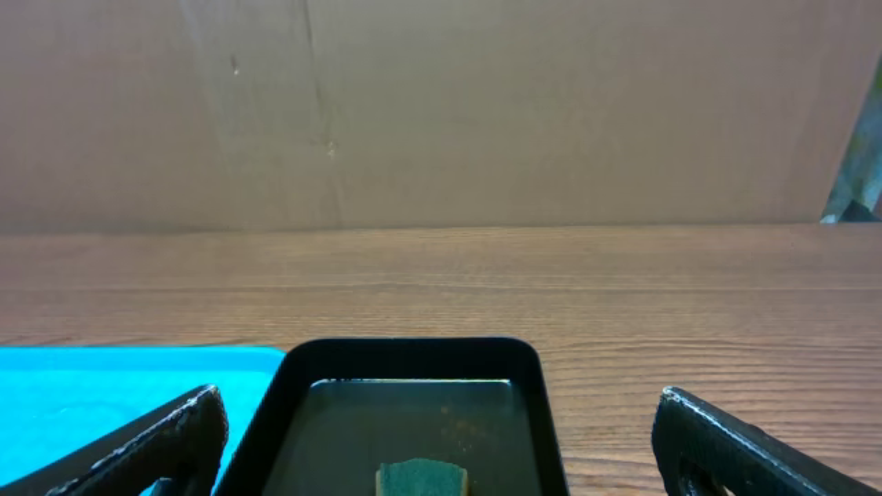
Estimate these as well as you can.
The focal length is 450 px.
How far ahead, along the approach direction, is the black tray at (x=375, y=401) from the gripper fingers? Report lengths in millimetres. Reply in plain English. Counting only the direction the gripper points, the black tray at (x=375, y=401) is ahead of the jaw tips by 187 millimetres.
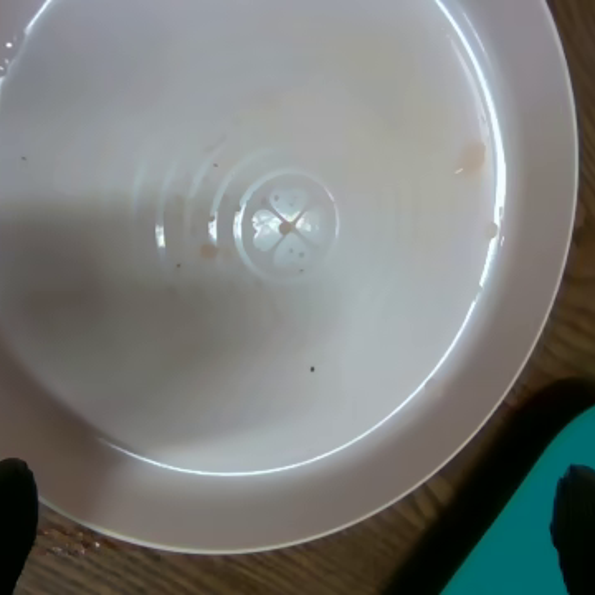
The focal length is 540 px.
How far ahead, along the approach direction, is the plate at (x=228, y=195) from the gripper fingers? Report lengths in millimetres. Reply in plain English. Counting only the direction the gripper points, the plate at (x=228, y=195) is ahead of the jaw tips by 84 millimetres.
